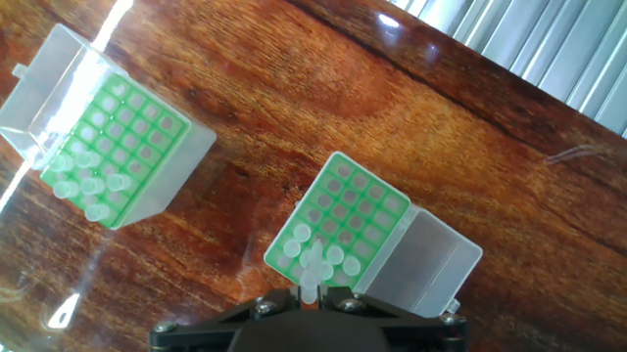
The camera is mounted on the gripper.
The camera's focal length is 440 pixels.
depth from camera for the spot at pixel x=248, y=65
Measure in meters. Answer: The estimated depth of the spot at pixel x=248, y=65 from the camera is 0.539 m.
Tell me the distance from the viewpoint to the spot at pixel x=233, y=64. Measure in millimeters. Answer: The distance from the camera to the spot at pixel x=233, y=64 is 539 mm.
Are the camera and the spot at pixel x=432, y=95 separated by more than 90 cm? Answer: No.
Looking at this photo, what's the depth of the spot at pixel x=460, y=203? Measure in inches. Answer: Relative to the camera, the spot at pixel x=460, y=203 sits at a depth of 21.1 in.
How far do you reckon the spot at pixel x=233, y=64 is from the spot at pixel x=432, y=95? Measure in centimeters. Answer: The spot at pixel x=233, y=64 and the spot at pixel x=432, y=95 sit about 24.4 cm from each other.
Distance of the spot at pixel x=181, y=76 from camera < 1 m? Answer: Yes.
